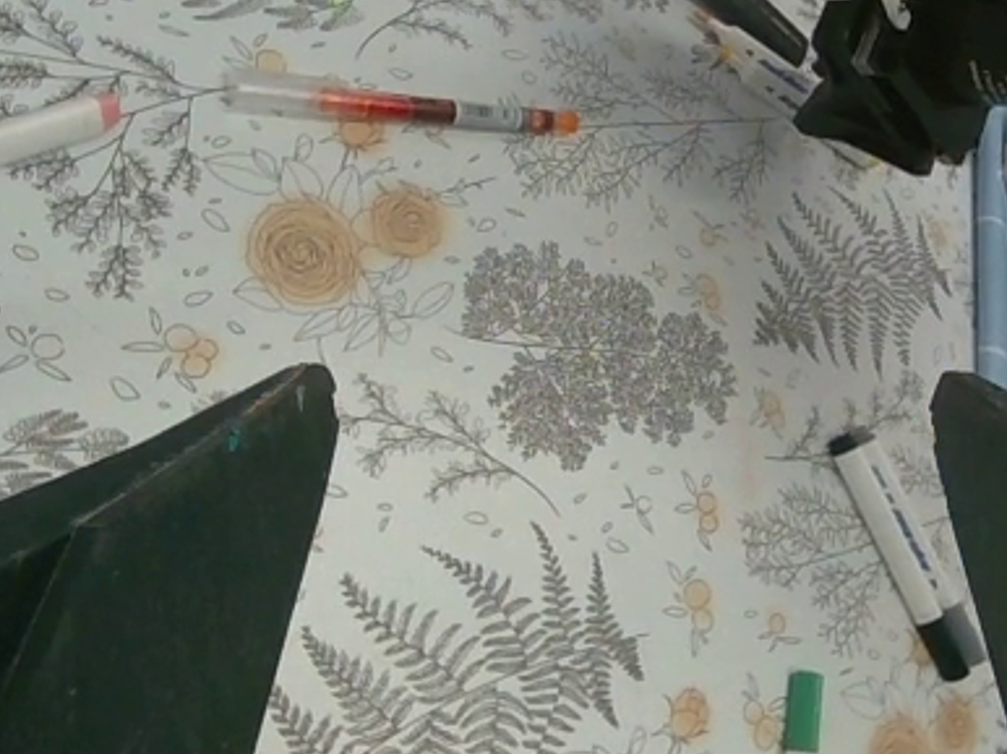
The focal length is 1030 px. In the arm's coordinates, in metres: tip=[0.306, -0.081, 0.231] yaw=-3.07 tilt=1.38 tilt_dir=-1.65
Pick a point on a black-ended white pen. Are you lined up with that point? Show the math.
Black-ended white pen: pixel (937, 609)
Going straight down, the gripper lands at: (221, 576)
Gap right in the picture ≈ 0.311 m
Gap up in the picture ≈ 0.013 m (as if seen from straight overhead; perspective puts the point's pixel below the landing spot)
Picture right, in the arm's axes = (cos(yaw), sin(yaw)) = (cos(-3.07), sin(-3.07)) = (-0.997, -0.072)
Picture up, in the arm's axes = (-sin(yaw), cos(yaw)) = (0.072, -0.997)
Move = gap right * picture right + gap up * picture up = 0.311 * (-0.997, -0.072) + 0.013 * (0.072, -0.997) = (-0.309, -0.035) m
New position = tip + move = (0.306, -0.081) + (-0.309, -0.035) = (-0.003, -0.116) m
Length of the move = sqrt((-0.309)^2 + (-0.035)^2) = 0.311 m
Lined up (within 0.02 m)? 0.311 >= 0.02, so no
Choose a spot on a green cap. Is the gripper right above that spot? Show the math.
Green cap: pixel (804, 700)
Going straight down, the gripper lands at: (221, 576)
Gap right in the picture ≈ 0.231 m
Gap up in the picture ≈ -0.028 m
Picture right, in the arm's axes = (cos(yaw), sin(yaw)) = (cos(-3.07), sin(-3.07)) = (-0.997, -0.072)
Picture up, in the arm's axes = (-sin(yaw), cos(yaw)) = (0.072, -0.997)
Move = gap right * picture right + gap up * picture up = 0.231 * (-0.997, -0.072) + (-0.028) * (0.072, -0.997) = (-0.232, 0.011) m
New position = tip + move = (0.306, -0.081) + (-0.232, 0.011) = (0.074, -0.070) m
Length of the move = sqrt((-0.232)^2 + 0.011^2) = 0.232 m
Lined up (within 0.02 m)? 0.232 >= 0.02, so no
